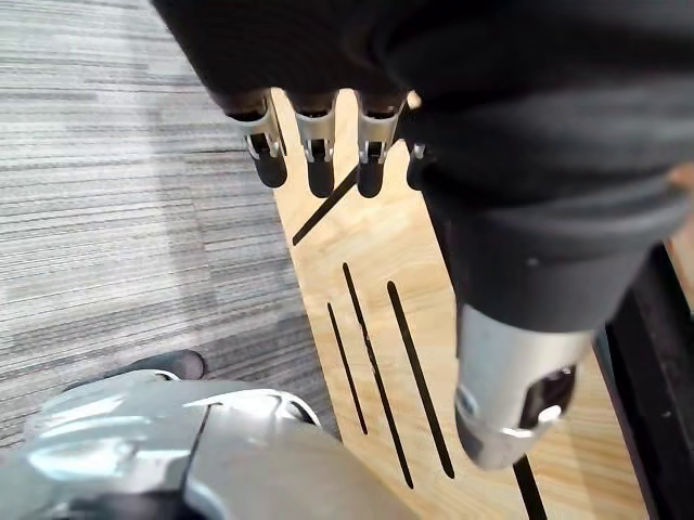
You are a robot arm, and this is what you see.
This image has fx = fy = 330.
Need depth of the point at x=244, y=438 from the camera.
From the viewpoint of this photo, the point at x=244, y=438 is 197 mm away.
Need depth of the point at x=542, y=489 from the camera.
From the viewpoint of this photo, the point at x=542, y=489 is 259 mm away.
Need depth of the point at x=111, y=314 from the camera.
From the viewpoint of this photo, the point at x=111, y=314 is 557 mm away.
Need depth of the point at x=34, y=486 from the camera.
From the viewpoint of this photo, the point at x=34, y=486 is 168 mm away.
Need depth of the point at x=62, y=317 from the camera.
From the viewpoint of this photo, the point at x=62, y=317 is 528 mm away.
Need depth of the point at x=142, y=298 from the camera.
From the viewpoint of this photo, the point at x=142, y=298 is 582 mm away.
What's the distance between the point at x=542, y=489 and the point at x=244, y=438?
A straight line from the point at x=542, y=489 to the point at x=244, y=438 would be 235 mm long.
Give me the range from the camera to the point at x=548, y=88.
Looking through the camera, the point at x=548, y=88 is about 45 mm away.
